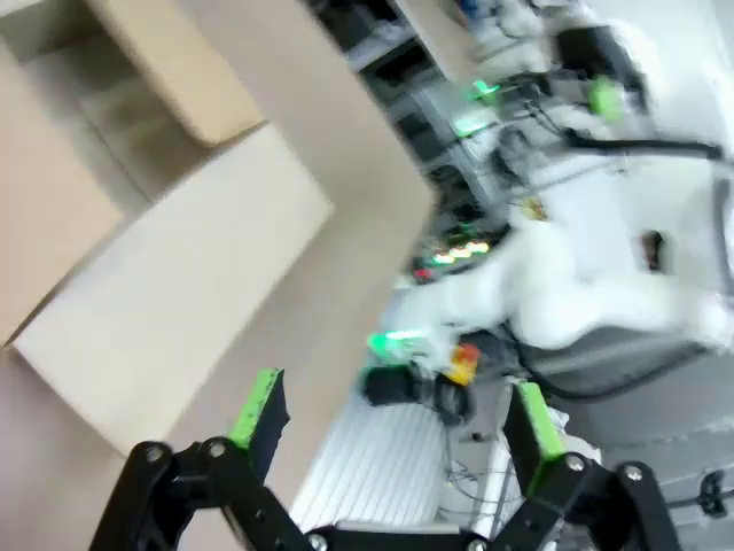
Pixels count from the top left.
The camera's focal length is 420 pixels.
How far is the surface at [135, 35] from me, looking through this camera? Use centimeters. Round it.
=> 30 centimeters
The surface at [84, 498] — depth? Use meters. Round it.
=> 0.27 meters
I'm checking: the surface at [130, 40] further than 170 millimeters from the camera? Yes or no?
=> yes
